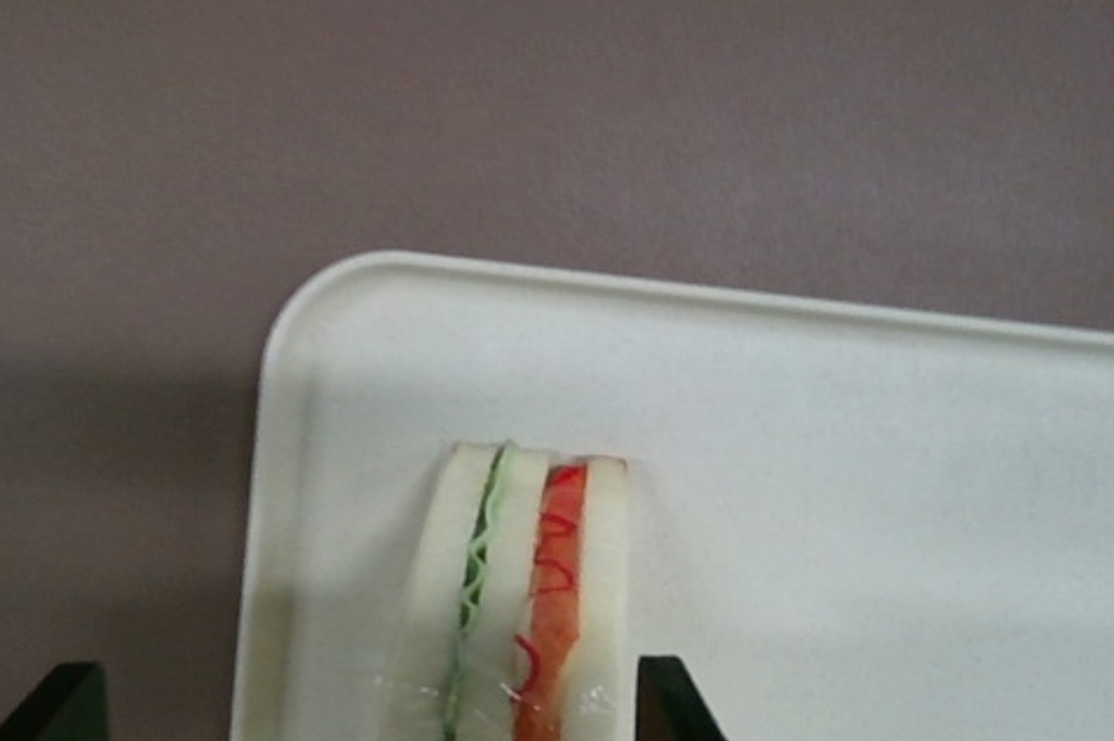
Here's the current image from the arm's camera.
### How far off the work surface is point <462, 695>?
2.2in.

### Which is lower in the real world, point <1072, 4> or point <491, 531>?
Point <1072, 4>.

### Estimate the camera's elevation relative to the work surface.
9.7in.

